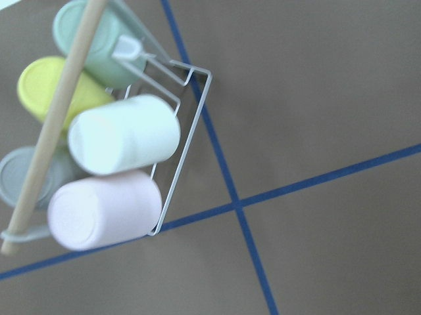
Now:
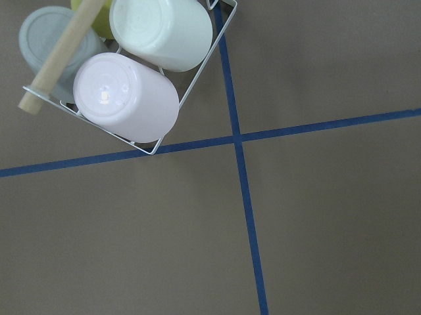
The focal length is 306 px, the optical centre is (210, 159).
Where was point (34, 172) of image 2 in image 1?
[58, 265]
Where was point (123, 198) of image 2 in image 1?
[137, 280]
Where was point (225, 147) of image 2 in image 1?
[226, 216]
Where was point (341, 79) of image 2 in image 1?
[336, 123]
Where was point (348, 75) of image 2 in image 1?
[343, 118]
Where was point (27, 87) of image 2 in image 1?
[5, 233]
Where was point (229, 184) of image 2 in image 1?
[236, 253]
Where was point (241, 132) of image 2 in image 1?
[240, 198]
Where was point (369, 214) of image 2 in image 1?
[397, 266]
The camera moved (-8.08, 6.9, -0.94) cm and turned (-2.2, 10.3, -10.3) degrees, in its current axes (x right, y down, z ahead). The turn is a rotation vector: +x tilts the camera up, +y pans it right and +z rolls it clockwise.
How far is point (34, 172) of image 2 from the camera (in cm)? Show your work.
Same point in image 1: (58, 265)
Lens distortion: small
Without the rotation = (58, 265) rotated by (2.2, -10.3, 10.3) degrees = (-34, 227)
Parallax in x = -34 - 34 = -68 px
Pixels from centre = -34 - 210 = -244 px
Depth = (focal length * move right - pixels from centre * move ahead) / parallax = (306 * (-8.08) - (-244) * (-0.94)) / (-68) = (-2472.48 - 229.36) / (-68) = -2701.84 / (-68) = 39.7 cm
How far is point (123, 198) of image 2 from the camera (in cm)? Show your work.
Same point in image 1: (137, 280)
Lens distortion: small
Without the rotation = (137, 280) rotated by (2.2, -10.3, 10.3) degrees = (56, 254)
Parallax in x = 56 - 123 = -67 px
Pixels from centre = 56 - 210 = -154 px
Depth = (focal length * move right - pixels from centre * move ahead) / parallax = (306 * (-8.08) - (-154) * (-0.94)) / (-67) = (-2472.48 - 144.76) / (-67) = -2617.24 / (-67) = 39.1 cm
